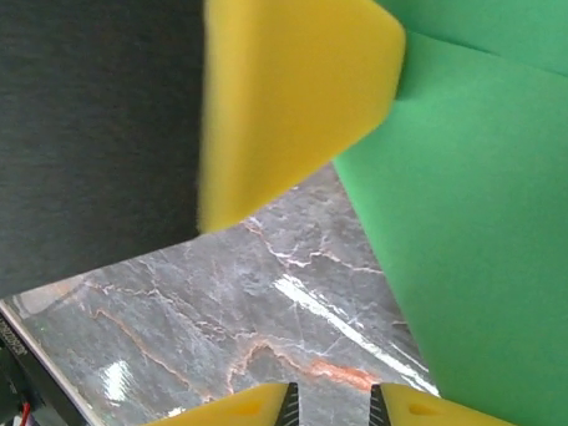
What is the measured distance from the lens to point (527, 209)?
2.75 inches

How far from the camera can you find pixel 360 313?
104 millimetres

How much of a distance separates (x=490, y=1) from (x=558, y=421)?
68 millimetres

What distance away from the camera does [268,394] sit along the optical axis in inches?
3.28

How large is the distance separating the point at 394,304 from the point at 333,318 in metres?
0.020

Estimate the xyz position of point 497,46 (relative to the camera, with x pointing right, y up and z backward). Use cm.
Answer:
(3.0, 2.3, -6.6)

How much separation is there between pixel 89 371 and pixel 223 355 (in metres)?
0.159

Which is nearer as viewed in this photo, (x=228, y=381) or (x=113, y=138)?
(x=113, y=138)

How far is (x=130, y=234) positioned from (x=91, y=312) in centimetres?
20.1

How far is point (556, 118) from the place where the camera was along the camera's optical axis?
0.063m

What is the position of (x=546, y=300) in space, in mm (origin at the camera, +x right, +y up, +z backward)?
(41, -14, -72)

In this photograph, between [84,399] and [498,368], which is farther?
[84,399]

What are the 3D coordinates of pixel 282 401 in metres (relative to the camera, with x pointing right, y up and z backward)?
(0.000, -0.032, -0.081)

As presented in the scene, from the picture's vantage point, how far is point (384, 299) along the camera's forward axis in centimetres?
9.8

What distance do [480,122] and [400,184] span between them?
0.062ft

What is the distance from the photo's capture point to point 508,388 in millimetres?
82

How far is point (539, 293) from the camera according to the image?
0.072 metres

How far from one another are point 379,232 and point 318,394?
0.055 m

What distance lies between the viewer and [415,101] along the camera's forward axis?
7.8 cm

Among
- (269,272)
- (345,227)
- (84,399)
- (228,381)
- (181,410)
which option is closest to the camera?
(345,227)

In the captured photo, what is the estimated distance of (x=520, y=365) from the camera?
7.9 cm

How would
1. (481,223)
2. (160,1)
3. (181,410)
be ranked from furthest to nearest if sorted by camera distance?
(181,410) → (481,223) → (160,1)

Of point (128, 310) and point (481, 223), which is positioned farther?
point (128, 310)
